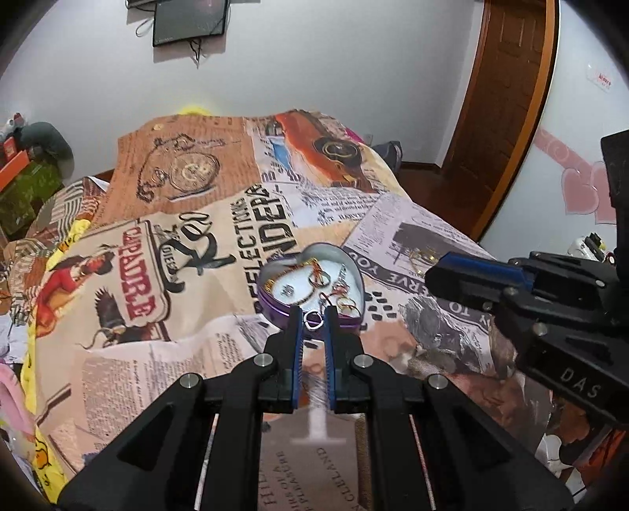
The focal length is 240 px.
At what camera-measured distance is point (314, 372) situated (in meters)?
0.173

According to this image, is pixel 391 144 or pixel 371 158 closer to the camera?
pixel 371 158

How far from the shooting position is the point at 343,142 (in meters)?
0.699

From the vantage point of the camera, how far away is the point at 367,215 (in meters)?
0.354

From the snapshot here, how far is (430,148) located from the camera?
6.118 ft

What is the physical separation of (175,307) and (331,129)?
718 millimetres

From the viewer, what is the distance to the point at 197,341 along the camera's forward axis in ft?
0.621

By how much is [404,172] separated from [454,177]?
0.466 meters

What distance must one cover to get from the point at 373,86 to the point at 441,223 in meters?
1.454

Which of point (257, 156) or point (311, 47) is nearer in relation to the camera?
point (257, 156)

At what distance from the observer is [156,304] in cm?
21.3

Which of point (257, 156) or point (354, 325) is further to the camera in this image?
point (257, 156)

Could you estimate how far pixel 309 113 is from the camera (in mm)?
753

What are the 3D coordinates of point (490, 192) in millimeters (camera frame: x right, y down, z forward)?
(1350, -475, 1462)

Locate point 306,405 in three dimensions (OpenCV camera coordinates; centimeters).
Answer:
(-0.6, 11.1, 15.2)

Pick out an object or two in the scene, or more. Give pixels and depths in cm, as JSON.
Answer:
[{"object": "purple heart-shaped tin", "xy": [275, 303], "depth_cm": 19.3}, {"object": "cover", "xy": [165, 346], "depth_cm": 18.1}]

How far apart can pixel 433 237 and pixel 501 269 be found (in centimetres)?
23.9

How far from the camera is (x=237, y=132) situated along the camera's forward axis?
0.659 metres
